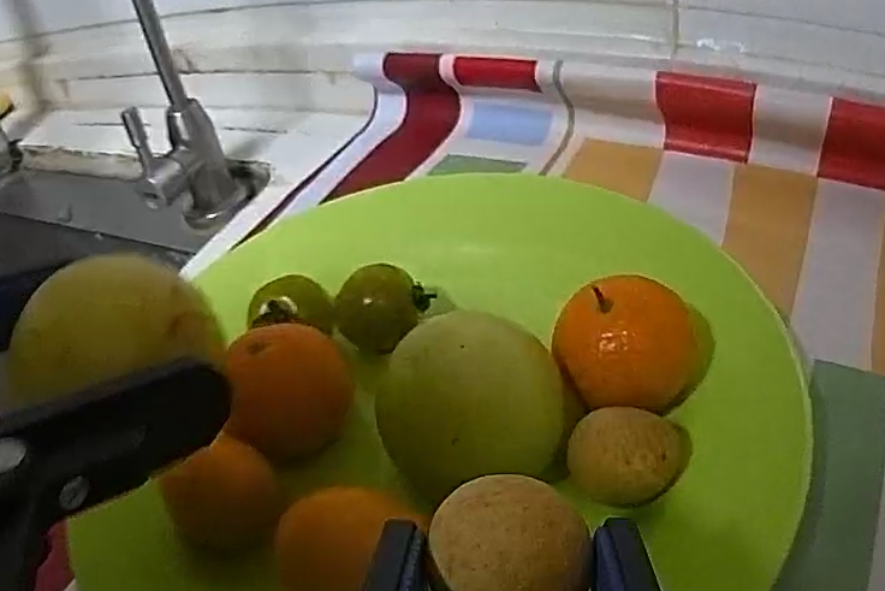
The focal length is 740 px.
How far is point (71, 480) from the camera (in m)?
0.099
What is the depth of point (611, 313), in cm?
19.5
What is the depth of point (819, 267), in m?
0.257
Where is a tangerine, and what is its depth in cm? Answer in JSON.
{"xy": [625, 344], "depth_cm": 19.3}
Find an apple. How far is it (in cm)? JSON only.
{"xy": [469, 405], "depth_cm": 17.7}
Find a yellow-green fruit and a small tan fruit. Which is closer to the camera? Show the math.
Yellow-green fruit: pixel (102, 320), depth: about 12.8 cm
Small tan fruit: pixel (625, 455), depth: about 17.9 cm
Compare the depths: 12.8 < 17.9
Answer: yellow-green fruit
